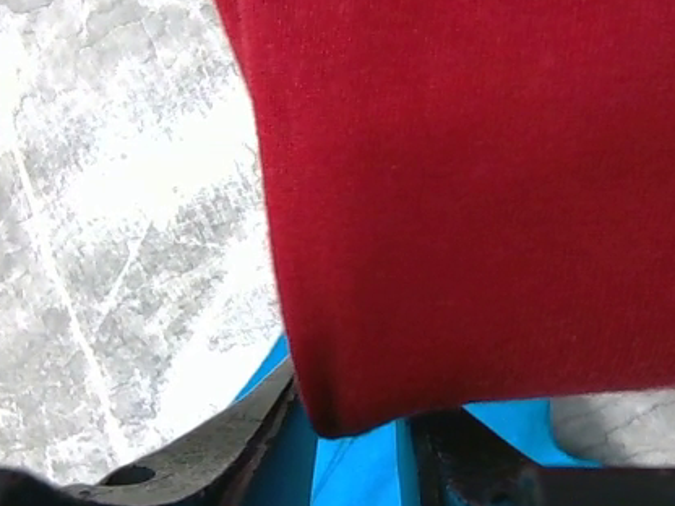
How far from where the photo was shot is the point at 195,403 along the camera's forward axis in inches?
8.26

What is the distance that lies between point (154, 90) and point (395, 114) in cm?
11.3

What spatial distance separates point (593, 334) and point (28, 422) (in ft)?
0.700

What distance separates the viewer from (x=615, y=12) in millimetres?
72

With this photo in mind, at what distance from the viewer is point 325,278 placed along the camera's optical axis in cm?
9.1

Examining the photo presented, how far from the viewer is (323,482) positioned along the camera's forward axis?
20.3 cm

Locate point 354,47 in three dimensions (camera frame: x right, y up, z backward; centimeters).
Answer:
(0.2, 2.6, -8.2)

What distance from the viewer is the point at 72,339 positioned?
0.213 m

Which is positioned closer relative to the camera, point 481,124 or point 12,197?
point 481,124

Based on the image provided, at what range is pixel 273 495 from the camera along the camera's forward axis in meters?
0.095

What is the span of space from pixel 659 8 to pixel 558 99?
14mm

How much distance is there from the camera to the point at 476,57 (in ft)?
0.257

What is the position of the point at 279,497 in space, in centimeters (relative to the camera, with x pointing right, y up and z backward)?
(-0.9, -3.9, -10.0)

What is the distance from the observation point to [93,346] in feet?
0.695

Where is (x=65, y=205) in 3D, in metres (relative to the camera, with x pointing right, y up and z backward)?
(-0.081, 0.014, -0.196)

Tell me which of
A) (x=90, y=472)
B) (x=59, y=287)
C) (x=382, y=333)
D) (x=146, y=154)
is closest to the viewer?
(x=382, y=333)

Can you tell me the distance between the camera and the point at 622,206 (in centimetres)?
7.5

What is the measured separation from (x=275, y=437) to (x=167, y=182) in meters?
0.109

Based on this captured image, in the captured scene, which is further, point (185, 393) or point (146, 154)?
point (185, 393)

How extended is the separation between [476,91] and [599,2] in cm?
1.7

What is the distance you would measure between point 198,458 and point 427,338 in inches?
1.36

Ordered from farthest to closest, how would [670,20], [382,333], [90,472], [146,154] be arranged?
[90,472]
[146,154]
[382,333]
[670,20]

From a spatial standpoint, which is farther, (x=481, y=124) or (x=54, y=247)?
(x=54, y=247)
